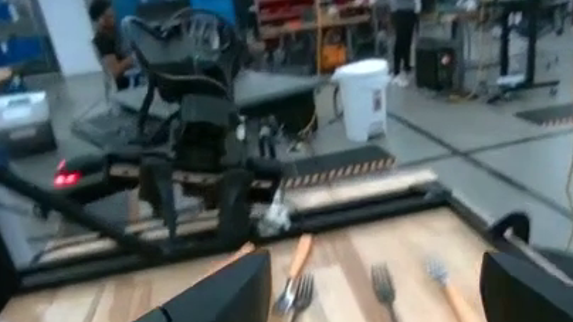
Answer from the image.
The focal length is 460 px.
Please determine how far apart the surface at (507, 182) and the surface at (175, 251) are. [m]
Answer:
2.49 metres
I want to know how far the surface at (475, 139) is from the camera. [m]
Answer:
3.46 metres
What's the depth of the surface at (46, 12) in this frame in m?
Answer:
5.30 metres
